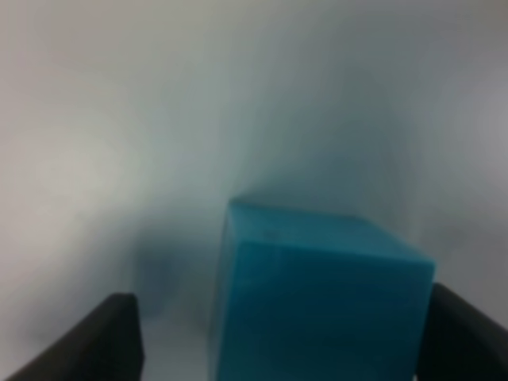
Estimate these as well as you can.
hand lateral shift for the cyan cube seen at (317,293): 0.8 cm right
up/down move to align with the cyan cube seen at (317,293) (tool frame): 2.1 cm up
